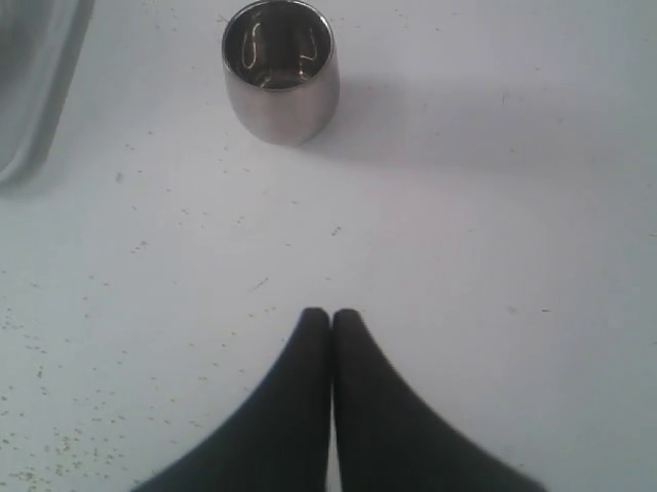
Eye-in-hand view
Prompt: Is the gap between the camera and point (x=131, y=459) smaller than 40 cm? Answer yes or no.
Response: Yes.

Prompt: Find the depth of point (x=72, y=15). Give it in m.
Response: About 0.408 m.

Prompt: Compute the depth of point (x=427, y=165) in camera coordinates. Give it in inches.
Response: About 14.4 in.

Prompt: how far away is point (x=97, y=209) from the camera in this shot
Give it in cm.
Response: About 35.1 cm.

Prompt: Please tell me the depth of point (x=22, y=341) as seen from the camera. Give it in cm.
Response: About 32.0 cm.

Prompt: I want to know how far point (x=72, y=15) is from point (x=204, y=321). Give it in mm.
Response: About 275 mm.

